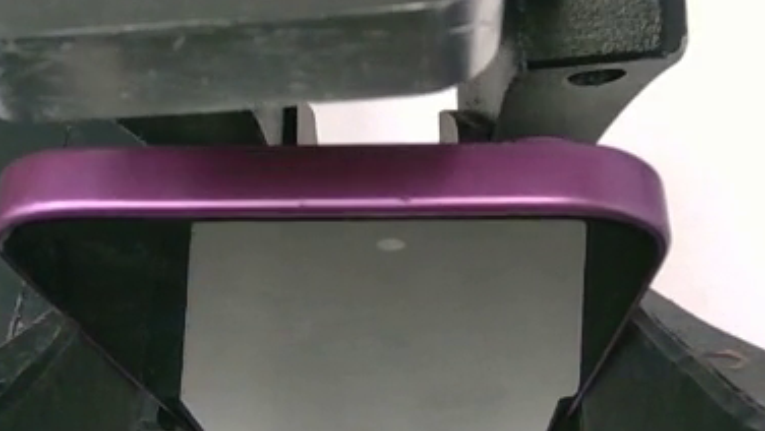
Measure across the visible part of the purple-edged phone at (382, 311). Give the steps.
True size ≈ 6.9 cm
Opposite edges: (71, 318), (629, 307)
Apparent size = √((629 − 71)² + (318 − 307)²) = 558 px
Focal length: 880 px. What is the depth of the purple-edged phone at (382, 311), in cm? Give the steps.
Distance from the camera = focal length × true size / apparent size = 880 × 6.9 / 558 = 10.9 cm
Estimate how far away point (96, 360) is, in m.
0.120
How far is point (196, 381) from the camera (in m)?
0.126
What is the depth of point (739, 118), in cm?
42.6
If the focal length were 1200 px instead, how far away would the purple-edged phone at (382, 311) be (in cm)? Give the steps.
Distance from the camera = focal length × true size / apparent size = 1200 × 6.9 / 558 = 14.8 cm
